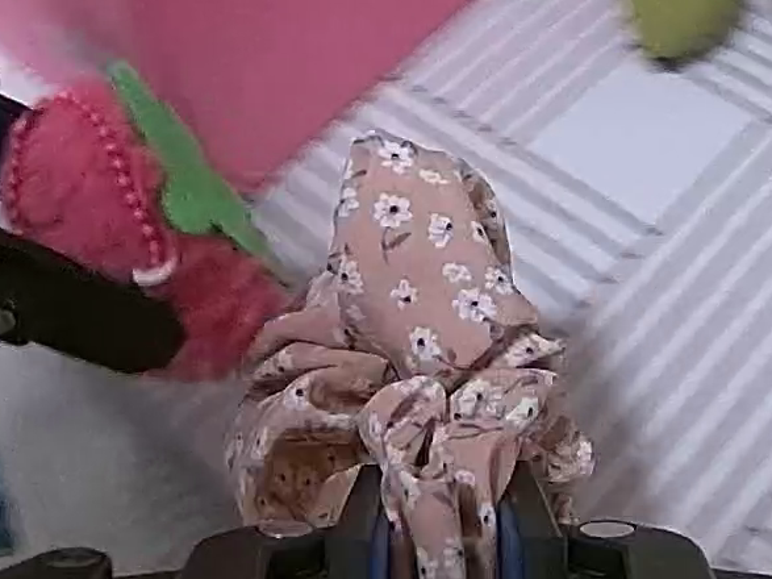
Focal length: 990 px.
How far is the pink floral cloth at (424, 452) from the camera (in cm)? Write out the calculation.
Physical size ≈ 5.2 cm
Endpoints: (240, 504), (564, 414)
Size in pixels = √((564 − 240)² + (504 − 414)²) = 336 px
Depth = focal length × physical size ÷ size in pixels = 990 × 5.2 ÷ 336 = 15.3 cm
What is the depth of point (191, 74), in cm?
26.4
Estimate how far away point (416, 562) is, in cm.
12.2
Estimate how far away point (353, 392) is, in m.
0.149
